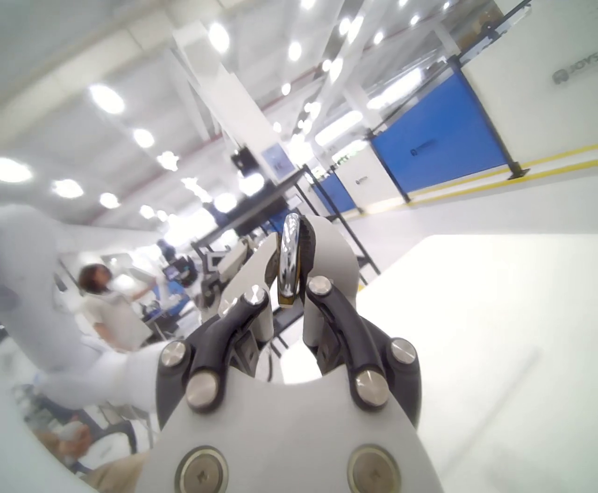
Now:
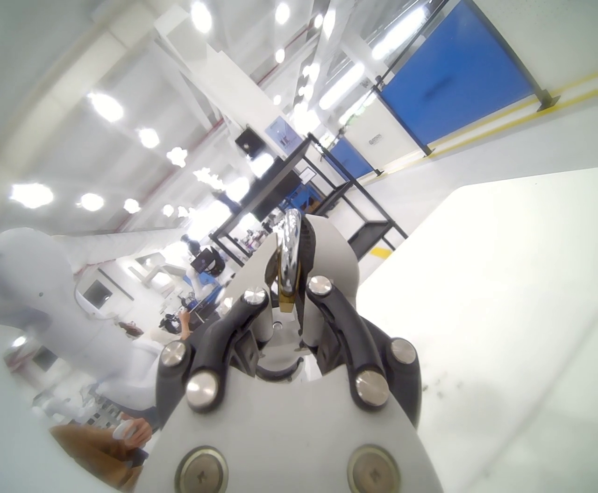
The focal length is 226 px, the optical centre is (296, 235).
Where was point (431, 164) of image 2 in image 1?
[410, 211]
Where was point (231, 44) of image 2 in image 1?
[243, 68]
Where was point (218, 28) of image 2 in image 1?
[233, 51]
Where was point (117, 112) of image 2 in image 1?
[118, 107]
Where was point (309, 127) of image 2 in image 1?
[303, 159]
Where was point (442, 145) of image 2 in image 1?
[421, 196]
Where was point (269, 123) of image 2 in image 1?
[266, 147]
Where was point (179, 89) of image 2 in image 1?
[184, 98]
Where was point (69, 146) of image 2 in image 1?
[59, 130]
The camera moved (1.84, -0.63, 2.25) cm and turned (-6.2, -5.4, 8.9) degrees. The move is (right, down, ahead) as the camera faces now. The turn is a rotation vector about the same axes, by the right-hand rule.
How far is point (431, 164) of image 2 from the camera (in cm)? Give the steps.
Same point in image 1: (410, 211)
Lens distortion: small
Without the rotation = (410, 211) rotated by (6.2, 5.4, -8.9) degrees = (433, 163)
Parallax in x = 433 - 431 = 2 px, too small to triangulate
Depth by eye: about 257.7 cm
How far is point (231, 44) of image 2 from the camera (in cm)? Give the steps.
Same point in image 1: (243, 68)
Lens distortion: too large to triangulate
Depth by eye: about 304.9 cm
